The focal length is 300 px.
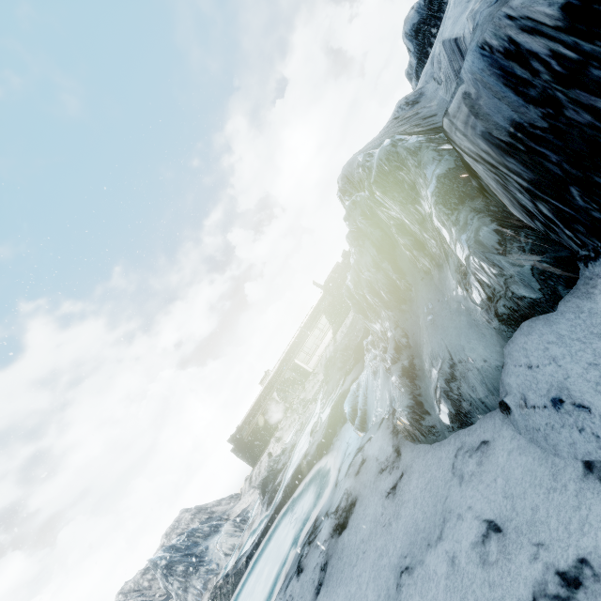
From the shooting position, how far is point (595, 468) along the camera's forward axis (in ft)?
9.67

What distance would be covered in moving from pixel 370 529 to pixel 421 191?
6809 mm

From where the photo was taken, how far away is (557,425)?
348 centimetres

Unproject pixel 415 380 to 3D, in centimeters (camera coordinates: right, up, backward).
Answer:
(238, -166, -621)

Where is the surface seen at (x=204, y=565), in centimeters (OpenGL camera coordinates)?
(-754, -2077, -2353)

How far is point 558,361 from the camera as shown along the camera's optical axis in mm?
3629

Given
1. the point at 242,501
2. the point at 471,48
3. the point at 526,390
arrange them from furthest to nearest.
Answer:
1. the point at 242,501
2. the point at 526,390
3. the point at 471,48

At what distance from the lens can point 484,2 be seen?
302 centimetres

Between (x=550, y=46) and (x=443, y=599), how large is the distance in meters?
6.01

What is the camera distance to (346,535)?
696 cm

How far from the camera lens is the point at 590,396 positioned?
3191 millimetres

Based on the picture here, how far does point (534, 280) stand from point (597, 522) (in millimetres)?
2576

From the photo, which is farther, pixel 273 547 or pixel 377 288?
pixel 273 547

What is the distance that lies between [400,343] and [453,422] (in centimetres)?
185

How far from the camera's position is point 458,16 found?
18.7 feet

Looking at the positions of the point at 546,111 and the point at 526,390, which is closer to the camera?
the point at 546,111

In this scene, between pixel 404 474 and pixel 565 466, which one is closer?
pixel 565 466

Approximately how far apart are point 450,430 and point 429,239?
358 centimetres

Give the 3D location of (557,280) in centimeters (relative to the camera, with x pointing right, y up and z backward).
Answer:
(322, 25, -377)

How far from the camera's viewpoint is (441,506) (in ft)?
15.6

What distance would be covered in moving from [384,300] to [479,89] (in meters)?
4.60

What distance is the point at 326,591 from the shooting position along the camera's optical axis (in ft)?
21.3

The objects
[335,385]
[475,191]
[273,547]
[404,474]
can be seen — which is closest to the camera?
[475,191]
